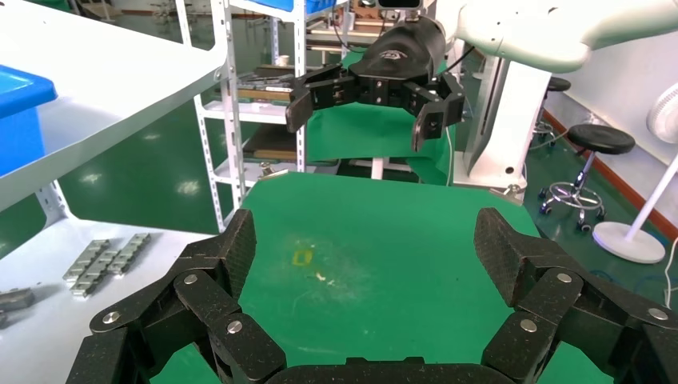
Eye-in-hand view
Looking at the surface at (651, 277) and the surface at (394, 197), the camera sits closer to the surface at (394, 197).
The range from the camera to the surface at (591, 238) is 203 centimeters.
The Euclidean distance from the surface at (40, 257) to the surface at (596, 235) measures 245 centimeters.
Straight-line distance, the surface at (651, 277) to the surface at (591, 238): 32 centimeters.
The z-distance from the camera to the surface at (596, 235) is 199 centimeters.
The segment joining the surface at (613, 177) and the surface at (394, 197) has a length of 258 centimeters.
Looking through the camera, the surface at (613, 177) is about 251 centimeters away.
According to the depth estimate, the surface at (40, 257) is 68 centimeters from the camera.
